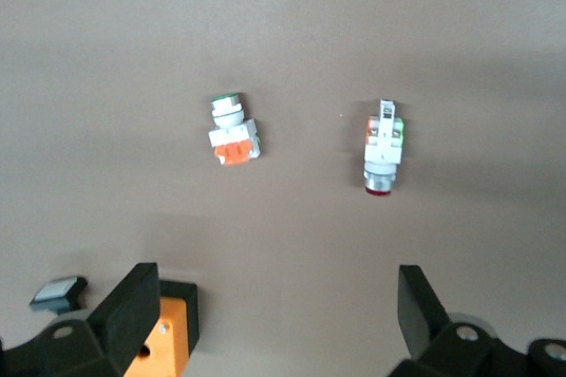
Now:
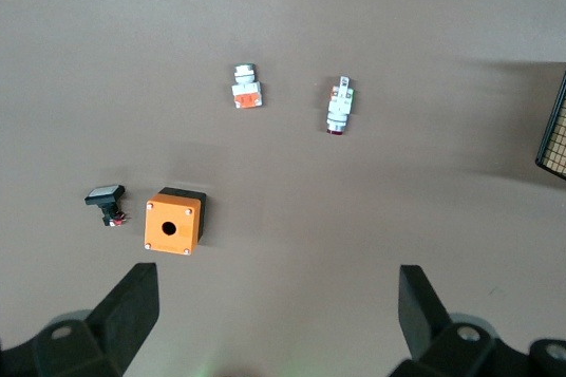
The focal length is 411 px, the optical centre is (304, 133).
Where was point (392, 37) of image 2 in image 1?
[462, 27]
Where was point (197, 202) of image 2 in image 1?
[181, 304]
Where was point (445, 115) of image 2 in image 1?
[561, 148]
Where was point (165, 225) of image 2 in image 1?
hidden
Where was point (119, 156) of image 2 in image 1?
[73, 238]
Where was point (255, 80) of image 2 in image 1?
[244, 119]
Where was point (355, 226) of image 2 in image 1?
hidden
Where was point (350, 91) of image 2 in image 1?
[397, 125]
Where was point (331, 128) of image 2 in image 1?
[371, 186]
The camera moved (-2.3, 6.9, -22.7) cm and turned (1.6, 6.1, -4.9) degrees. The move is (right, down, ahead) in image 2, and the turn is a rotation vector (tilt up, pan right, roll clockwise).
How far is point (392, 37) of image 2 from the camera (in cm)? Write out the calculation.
In image 1: (462, 27)
Lens distortion: small
Corrected for the turn = (462, 27) rotated by (-1.6, -6.1, 4.9) degrees = (420, 54)
Shift in x = 420 - 392 = 28 px
Pixels from centre = 420 - 304 = 116 px
Depth = (focal length * move right - pixels from centre * move ahead) / shift = (411 * (-2.3) - 116 * (-22.7)) / 28 = (-945.3 - (-2633.2)) / 28 = 1687.9 / 28 = 60.3 cm
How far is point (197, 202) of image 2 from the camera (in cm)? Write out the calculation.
In image 1: (181, 304)
Lens distortion: small
Corrected for the turn = (181, 304) rotated by (-1.6, -6.1, 4.9) degrees = (114, 311)
Shift in y = 311 - 202 = 109 px
Pixels from centre = 311 - 133 = 178 px
Depth = (focal length * move down - pixels from centre * move ahead) / shift = (411 * 6.9 - 178 * (-22.7)) / 109 = (2835.9 - (-4040.6)) / 109 = 6876.5 / 109 = 63.1 cm
